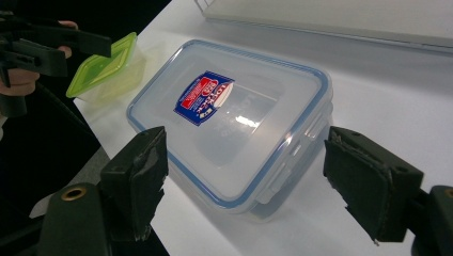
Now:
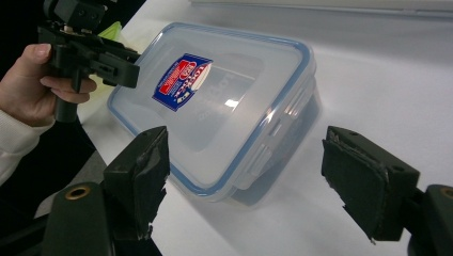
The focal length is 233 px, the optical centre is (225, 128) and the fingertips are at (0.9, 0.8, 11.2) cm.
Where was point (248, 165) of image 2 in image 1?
[270, 182]
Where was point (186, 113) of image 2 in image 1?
[209, 129]
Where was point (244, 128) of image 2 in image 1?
[266, 146]
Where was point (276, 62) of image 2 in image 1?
[296, 86]
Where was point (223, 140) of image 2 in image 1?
[246, 157]
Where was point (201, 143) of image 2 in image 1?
[224, 158]
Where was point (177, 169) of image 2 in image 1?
[201, 181]
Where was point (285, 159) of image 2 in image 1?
[298, 175]
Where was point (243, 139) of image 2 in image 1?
[265, 157]
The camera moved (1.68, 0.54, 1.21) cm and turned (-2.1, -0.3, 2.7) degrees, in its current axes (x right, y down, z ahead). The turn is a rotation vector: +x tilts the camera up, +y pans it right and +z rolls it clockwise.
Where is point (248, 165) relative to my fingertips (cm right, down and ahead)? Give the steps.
Same point in image 1: (270, 182)
Lens distortion: small
Without the rotation = (270, 182) rotated by (2.1, 0.3, -2.7) degrees = (273, 171)
Disparity in x = 273 - 248 = 25 px
Pixels from centre = 273 - 225 = 48 px
Depth = (focal length * move right - pixels from centre * move ahead) / disparity = (233 * 1.68 - 48 * 1.21) / 25 = (391.44 - 58.08) / 25 = 333.36 / 25 = 13.3 cm
Right of the camera = (x - centre x) * depth / focal length = (248 - 225) * 13.3 / 233 = 1.3 cm
Down from the camera = (y - centre y) * depth / focal length = (165 - 128) * 13.3 / 233 = 2.1 cm
Offset = (right, down, depth) - fingertips = (1.3, 2.1, 13.3) - (0.9, 0.8, 11.2) = (0.4, 1.3, 2.1) cm
Between the fingers? no
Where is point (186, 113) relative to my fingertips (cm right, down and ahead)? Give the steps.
Same point in image 1: (209, 129)
Lens distortion: small
Without the rotation = (209, 129) rotated by (2.1, 0.3, -2.7) degrees = (210, 121)
Disparity in x = 210 - 186 = 24 px
Pixels from centre = 210 - 225 = -15 px
Depth = (focal length * move right - pixels from centre * move ahead) / disparity = (233 * 1.68 - (-15) * 1.21) / 24 = (391.44 - (-18.15)) / 24 = 409.59 / 24 = 17.1 cm
Right of the camera = (x - centre x) * depth / focal length = (186 - 225) * 17.1 / 233 = -2.9 cm
Down from the camera = (y - centre y) * depth / focal length = (113 - 128) * 17.1 / 233 = -1.1 cm
Offset = (right, down, depth) - fingertips = (-2.9, -1.1, 17.1) - (0.9, 0.8, 11.2) = (-3.8, -1.9, 5.9) cm
Between the fingers? no
